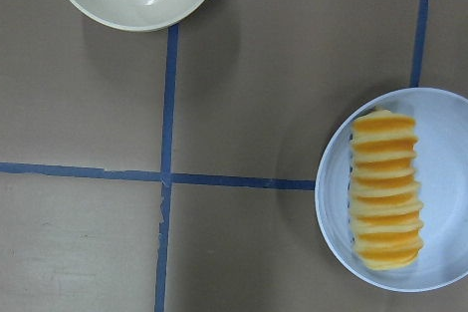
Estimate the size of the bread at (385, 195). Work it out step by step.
Real size ≈ 15.3 cm
Edge pixels: (385, 110), (385, 269)
Size in the image = 269 − 110 = 159 px
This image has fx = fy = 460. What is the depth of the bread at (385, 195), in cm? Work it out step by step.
Depth = focal length × real size ÷ size in the image = 460 × 15.3 ÷ 159 = 44.3 cm
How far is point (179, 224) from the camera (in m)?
0.474
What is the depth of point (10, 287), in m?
0.477
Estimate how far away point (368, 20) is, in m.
0.456
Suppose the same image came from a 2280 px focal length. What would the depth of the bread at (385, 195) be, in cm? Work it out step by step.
Depth = focal length × real size ÷ size in the image = 2280 × 15.3 ÷ 159 = 219.4 cm
